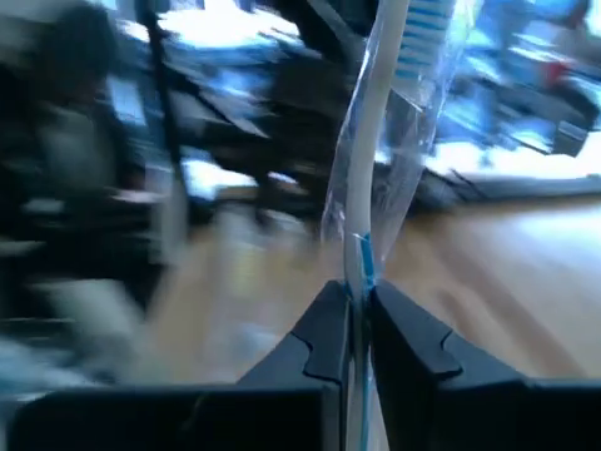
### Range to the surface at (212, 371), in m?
0.376m.

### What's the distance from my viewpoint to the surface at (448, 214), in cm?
Roughly 63.9cm from the viewpoint.

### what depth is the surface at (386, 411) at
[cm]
Somewhere near 8.3cm.

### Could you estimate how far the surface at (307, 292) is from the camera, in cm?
The depth is 47.6cm.

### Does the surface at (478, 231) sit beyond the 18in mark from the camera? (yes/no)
Yes

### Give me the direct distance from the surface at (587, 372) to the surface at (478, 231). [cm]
~27.7cm

